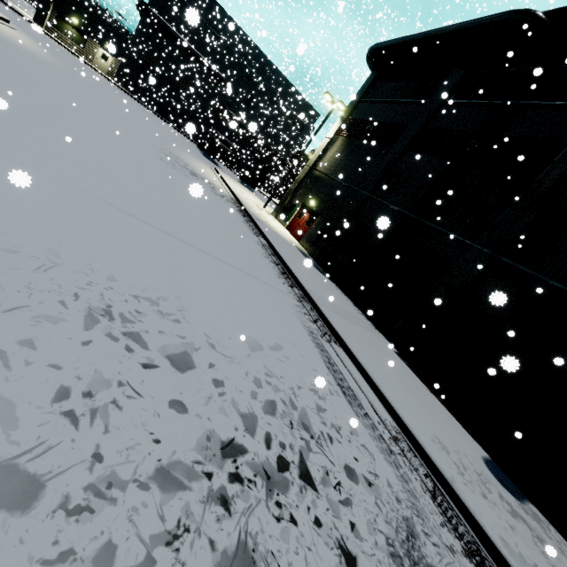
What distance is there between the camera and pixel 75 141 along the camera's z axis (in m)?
7.96

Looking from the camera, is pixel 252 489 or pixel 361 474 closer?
pixel 252 489

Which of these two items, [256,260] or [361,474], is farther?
[256,260]

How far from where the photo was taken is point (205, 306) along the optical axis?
5078mm

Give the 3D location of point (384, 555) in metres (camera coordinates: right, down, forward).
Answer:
(1.12, 3.00, 3.13)

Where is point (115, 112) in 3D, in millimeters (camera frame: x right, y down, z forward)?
(-10021, -10180, 16922)

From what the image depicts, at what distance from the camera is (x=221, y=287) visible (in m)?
6.18

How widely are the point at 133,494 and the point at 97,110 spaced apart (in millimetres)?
17528

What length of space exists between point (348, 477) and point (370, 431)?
63.6 inches

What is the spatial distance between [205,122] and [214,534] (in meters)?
47.6

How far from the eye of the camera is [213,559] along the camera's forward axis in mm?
2111

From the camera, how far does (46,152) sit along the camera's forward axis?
6102 millimetres

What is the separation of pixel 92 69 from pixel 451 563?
46.4 metres

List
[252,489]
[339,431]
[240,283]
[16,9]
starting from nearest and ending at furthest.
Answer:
1. [252,489]
2. [339,431]
3. [240,283]
4. [16,9]

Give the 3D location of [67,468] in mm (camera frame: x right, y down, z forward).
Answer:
(-1526, 1307, 2006)

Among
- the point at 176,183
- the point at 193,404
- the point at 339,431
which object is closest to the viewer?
the point at 193,404

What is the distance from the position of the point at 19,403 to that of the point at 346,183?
60.7 ft

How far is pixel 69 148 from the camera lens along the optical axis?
722 cm

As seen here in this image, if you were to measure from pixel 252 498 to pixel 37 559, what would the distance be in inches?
63.5

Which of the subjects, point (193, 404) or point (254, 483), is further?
point (193, 404)

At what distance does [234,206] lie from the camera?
16.5 meters

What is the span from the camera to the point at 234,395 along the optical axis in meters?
3.69

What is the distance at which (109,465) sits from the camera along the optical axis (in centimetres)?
218
